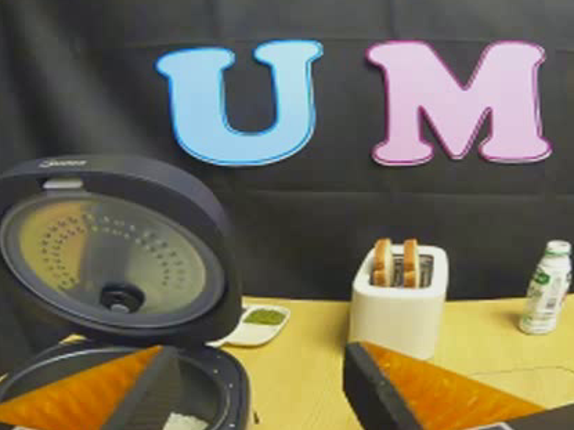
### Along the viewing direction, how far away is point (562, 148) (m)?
About 0.75 metres.

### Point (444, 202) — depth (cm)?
85 centimetres from the camera.

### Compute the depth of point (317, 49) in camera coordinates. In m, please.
Close to 0.80 metres.

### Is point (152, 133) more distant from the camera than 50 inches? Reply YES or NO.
NO

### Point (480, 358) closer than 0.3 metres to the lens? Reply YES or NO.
NO

